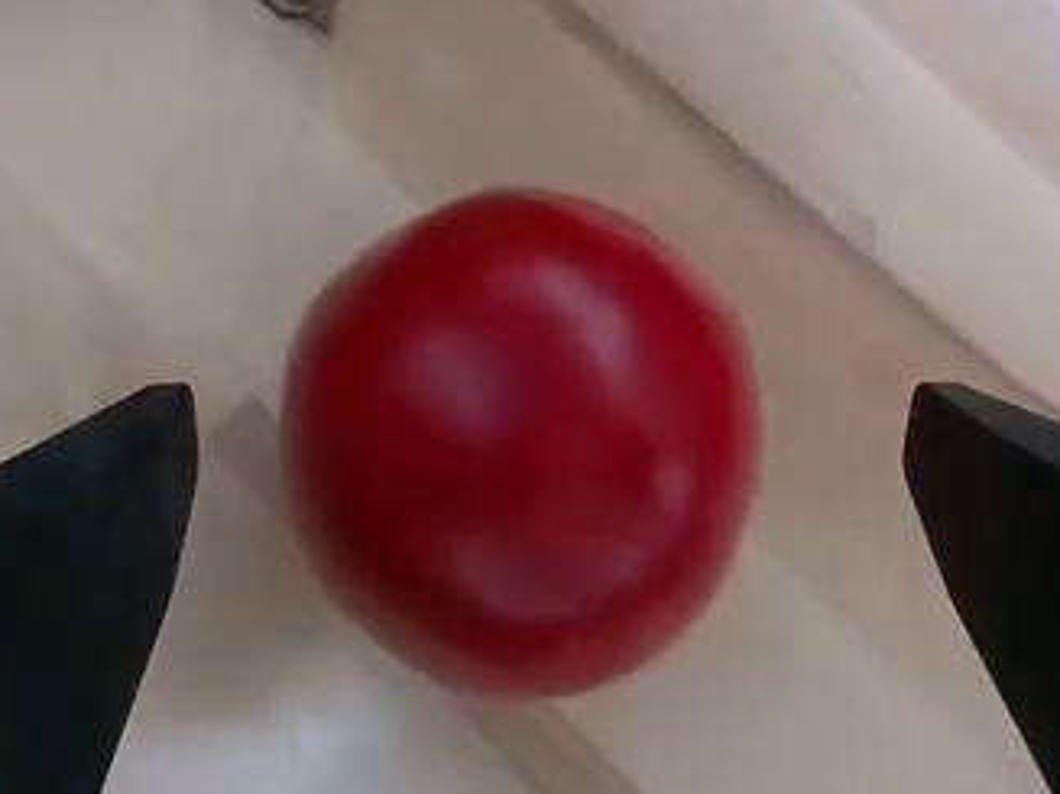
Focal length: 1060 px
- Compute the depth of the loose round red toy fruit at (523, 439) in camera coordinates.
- approximately 12.8 centimeters
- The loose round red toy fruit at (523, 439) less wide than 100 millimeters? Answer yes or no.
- yes
